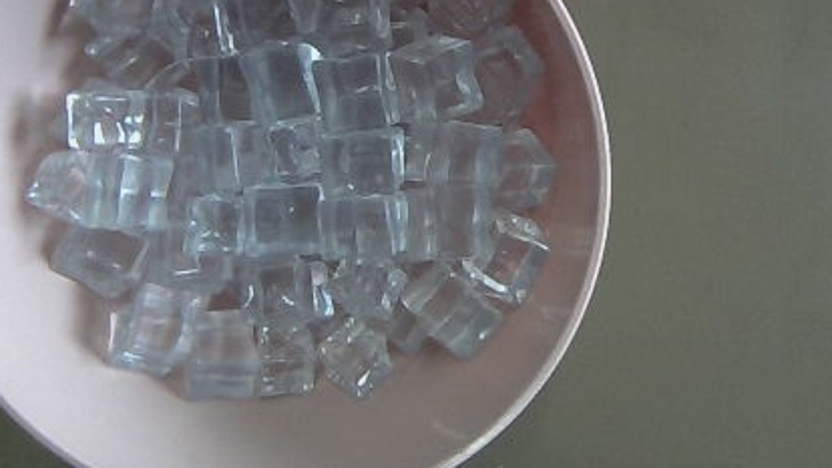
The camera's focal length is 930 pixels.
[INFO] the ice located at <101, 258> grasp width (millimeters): 29
